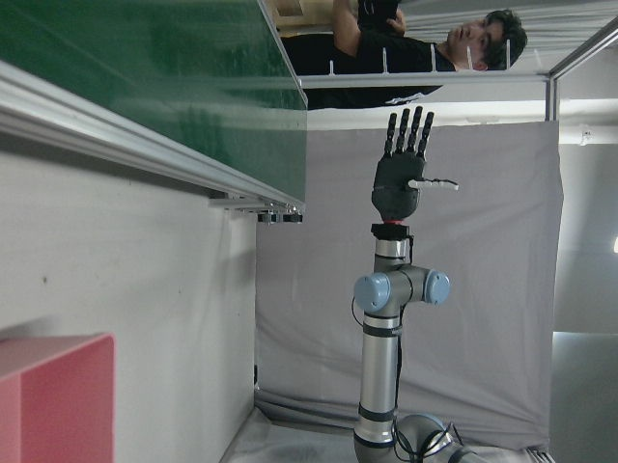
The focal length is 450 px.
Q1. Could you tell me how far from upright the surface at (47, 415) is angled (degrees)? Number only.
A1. 2

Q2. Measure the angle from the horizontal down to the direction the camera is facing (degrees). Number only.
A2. 7

